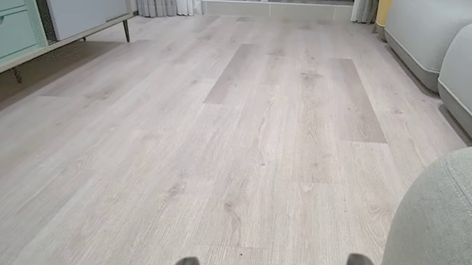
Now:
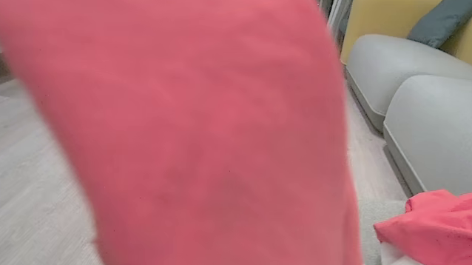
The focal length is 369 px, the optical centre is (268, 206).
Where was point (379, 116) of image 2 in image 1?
[432, 74]
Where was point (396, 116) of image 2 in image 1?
[454, 69]
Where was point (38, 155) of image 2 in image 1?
[93, 148]
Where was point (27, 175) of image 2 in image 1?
[86, 168]
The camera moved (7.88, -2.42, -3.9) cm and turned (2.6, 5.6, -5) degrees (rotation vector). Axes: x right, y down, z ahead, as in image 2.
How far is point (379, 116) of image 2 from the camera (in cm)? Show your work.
In image 1: (432, 74)
Lens distortion: small
With the camera's turn undone = (432, 74) rotated by (-2.6, -5.6, 5) degrees = (398, 110)
Shift in x = 398 - 379 = 19 px
Pixels from centre = 398 - 268 = 130 px
Depth = (focal length * move right - pixels from centre * move ahead) / shift = (369 * 7.88 - 130 * (-3.9)) / 19 = (2907.72 - (-507)) / 19 = 3414.72 / 19 = 179.7 cm
